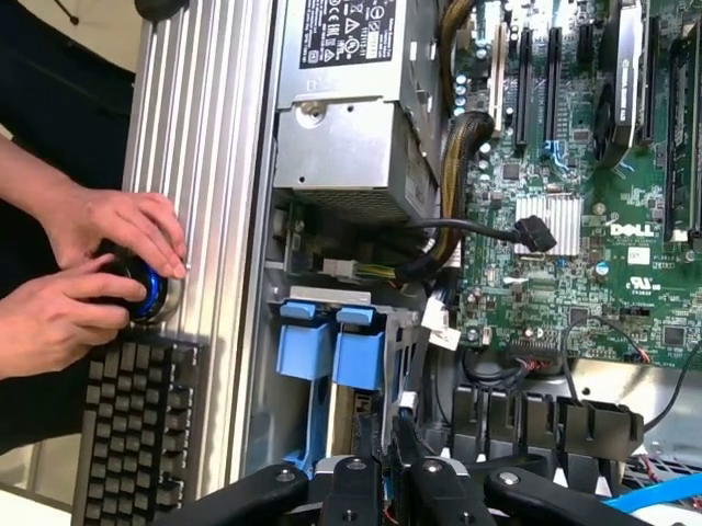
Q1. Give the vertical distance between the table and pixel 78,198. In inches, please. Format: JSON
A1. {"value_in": 2.2}

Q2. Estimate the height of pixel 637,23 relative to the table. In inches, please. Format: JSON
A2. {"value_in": 3.4}

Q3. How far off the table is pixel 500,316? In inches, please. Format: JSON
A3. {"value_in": 0.7}

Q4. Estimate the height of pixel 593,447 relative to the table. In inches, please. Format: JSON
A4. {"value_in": 3.6}

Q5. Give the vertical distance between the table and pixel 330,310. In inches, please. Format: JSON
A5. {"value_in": 5.8}

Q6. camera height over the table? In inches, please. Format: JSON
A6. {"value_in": 14.4}

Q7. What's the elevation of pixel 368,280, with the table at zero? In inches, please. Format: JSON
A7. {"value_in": 3.3}

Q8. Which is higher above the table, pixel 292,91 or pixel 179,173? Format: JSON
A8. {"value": "pixel 292,91"}

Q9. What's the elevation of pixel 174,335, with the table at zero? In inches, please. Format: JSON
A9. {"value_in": 0.0}

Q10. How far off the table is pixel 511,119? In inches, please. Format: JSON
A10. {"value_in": 0.8}

